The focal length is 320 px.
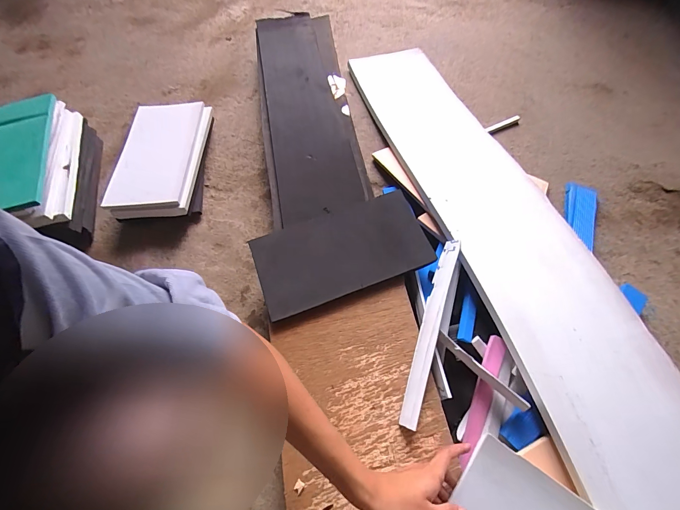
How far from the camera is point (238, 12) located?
101.0 centimetres

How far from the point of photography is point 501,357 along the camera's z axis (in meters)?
0.453

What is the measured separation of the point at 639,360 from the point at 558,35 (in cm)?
92.1

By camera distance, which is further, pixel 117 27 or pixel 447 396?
pixel 117 27

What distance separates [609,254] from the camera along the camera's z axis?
586mm

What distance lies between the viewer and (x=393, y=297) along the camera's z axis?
0.502 metres

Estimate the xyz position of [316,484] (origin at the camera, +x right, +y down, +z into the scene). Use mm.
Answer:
(-30, 293, 403)

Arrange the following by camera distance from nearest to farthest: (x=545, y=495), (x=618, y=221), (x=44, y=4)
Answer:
1. (x=545, y=495)
2. (x=618, y=221)
3. (x=44, y=4)

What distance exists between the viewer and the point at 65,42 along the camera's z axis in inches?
39.34

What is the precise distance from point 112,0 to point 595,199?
5.258 feet

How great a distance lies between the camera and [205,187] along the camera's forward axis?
2.320ft

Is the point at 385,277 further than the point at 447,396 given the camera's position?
Yes

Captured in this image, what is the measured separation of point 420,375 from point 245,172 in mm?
558

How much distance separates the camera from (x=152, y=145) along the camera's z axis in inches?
30.51

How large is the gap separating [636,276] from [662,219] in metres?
0.151

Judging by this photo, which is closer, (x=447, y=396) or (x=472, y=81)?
(x=447, y=396)

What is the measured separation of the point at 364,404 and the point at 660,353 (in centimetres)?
39.1

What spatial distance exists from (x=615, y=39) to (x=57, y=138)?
1.406m

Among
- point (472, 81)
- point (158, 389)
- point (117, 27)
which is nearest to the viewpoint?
point (158, 389)

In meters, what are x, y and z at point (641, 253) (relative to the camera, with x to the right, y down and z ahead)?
(0.559, -0.002, 0.586)

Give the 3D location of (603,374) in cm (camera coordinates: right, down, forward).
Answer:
(34.4, 15.6, 41.2)

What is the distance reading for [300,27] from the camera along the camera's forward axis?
2.794 feet

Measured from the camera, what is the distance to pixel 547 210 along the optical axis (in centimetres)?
54.0
